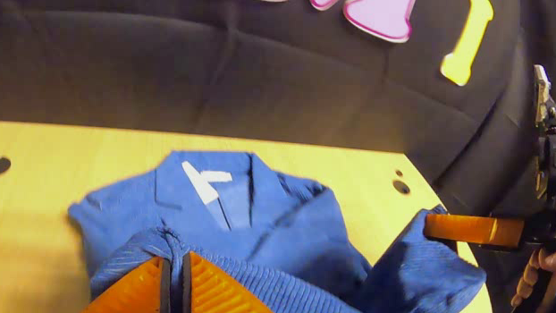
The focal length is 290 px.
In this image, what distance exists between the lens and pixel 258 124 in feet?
1.838

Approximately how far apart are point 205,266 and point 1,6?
459mm

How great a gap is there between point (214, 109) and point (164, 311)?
1.520 ft

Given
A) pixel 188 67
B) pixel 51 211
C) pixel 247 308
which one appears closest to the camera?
pixel 247 308

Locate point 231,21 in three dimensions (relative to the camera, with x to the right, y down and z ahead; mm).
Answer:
(-55, -231, 385)

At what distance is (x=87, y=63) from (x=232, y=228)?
368 mm

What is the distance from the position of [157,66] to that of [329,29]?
296 millimetres

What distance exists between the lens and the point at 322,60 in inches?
18.80

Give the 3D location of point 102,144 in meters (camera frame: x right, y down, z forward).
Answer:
(-0.322, -0.026, 0.454)

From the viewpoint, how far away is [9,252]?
0.223 metres

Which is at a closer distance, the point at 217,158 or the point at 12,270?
the point at 12,270

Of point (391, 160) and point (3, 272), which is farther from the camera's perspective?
point (391, 160)

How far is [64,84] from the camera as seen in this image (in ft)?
1.163

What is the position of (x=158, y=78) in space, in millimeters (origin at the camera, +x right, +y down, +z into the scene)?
(-188, -149, 422)

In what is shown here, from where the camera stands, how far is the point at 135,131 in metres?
0.508

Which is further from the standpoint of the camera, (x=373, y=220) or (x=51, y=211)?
(x=373, y=220)

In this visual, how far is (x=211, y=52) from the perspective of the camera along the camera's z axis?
1.370 feet

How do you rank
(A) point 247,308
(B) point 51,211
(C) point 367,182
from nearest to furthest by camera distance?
(A) point 247,308 → (B) point 51,211 → (C) point 367,182

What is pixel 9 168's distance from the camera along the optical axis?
0.321m

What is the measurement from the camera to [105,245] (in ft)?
0.913

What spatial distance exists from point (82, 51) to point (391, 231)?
25.62 inches

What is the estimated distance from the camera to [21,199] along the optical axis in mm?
292

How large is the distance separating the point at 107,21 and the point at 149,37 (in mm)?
70
